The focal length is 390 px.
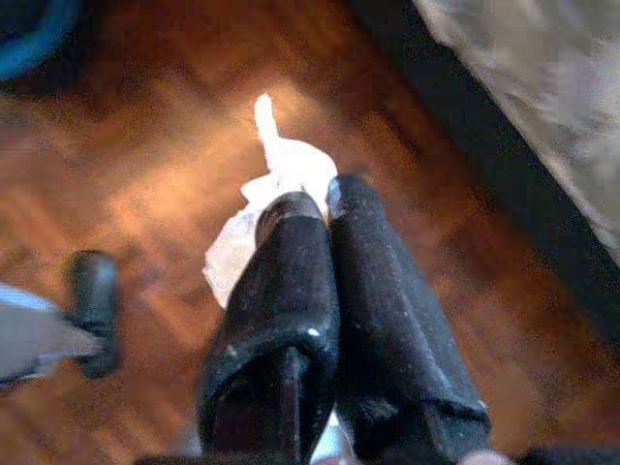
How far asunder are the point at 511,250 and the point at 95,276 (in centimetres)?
79.0

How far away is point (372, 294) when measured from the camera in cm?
5.8

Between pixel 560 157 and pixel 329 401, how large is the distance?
0.503 meters

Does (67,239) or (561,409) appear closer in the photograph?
(67,239)

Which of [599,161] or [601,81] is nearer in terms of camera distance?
[601,81]

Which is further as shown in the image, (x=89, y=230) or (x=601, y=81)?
(x=89, y=230)

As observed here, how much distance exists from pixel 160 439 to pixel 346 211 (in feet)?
2.369

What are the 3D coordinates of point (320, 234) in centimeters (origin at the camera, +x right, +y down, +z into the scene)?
(0.2, 0.1, 6.6)

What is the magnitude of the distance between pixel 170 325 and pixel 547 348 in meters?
0.779

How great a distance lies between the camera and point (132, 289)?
0.648 metres

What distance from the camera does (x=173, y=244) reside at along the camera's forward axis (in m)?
0.652

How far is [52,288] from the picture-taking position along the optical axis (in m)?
0.641

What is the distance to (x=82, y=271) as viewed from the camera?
1.964 ft

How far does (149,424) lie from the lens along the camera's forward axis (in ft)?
2.129

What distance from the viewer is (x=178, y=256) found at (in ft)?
2.142

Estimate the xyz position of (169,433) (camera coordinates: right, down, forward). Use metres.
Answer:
(-0.233, 0.343, 0.651)

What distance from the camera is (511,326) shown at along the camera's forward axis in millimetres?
834

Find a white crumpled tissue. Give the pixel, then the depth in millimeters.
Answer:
[276,179], 112 millimeters
